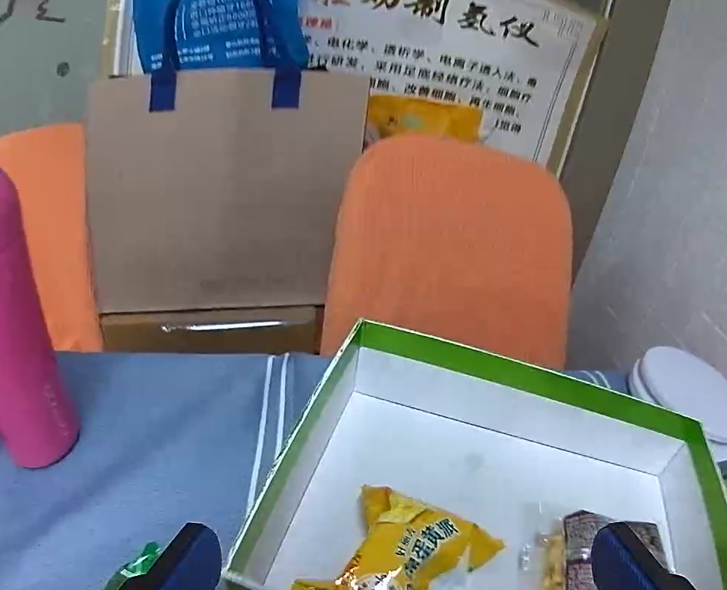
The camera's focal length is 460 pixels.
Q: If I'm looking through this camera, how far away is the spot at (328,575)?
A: Looks like 21.9 centimeters.
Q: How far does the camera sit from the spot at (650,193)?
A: 80.2 centimeters, roughly.
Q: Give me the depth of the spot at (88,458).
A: That's 26.5 centimeters.
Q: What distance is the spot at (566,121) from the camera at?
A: About 88.1 centimeters from the camera.
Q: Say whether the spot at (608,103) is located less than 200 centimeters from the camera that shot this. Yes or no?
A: Yes.
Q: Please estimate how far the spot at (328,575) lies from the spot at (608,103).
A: Roughly 100.7 centimeters.
